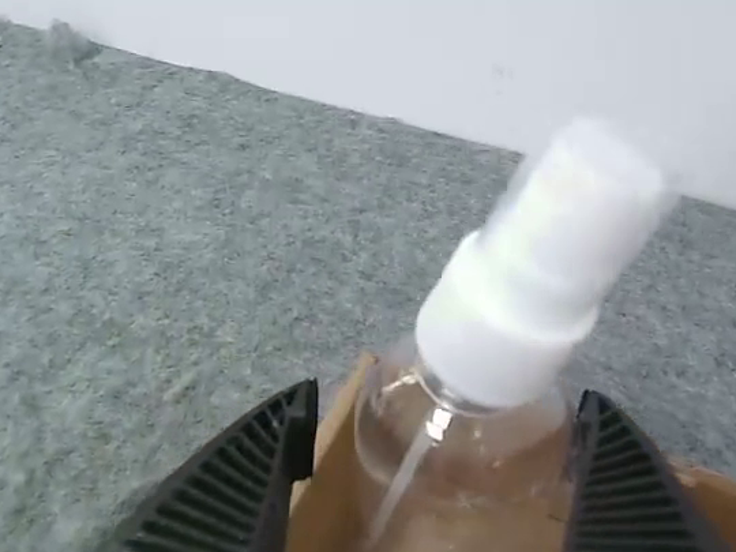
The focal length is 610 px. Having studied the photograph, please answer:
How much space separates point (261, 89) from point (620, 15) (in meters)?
0.185

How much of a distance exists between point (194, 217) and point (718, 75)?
0.746 feet

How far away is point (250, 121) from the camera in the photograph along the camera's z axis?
1.038ft

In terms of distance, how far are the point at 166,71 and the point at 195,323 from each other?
183 millimetres

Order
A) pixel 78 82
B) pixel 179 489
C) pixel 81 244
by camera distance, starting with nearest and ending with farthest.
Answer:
1. pixel 179 489
2. pixel 81 244
3. pixel 78 82

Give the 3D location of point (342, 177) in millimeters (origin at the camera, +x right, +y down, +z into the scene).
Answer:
(-12, -46, 289)

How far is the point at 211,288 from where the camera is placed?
0.814 ft

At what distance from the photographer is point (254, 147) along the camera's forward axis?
0.303 meters

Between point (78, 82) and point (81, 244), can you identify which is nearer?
point (81, 244)

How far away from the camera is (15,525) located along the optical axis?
0.192 m

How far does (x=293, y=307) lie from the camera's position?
241 mm

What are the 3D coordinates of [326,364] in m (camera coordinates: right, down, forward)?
(-0.015, 0.032, 0.225)

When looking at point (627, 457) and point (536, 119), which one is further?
point (536, 119)

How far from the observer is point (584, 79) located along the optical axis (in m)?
0.272

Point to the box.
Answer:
[731, 510]

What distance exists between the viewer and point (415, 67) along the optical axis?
11.94 inches

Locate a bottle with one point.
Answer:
(465, 449)

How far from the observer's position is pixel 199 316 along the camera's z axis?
0.239 m

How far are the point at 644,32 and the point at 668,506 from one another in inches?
8.57
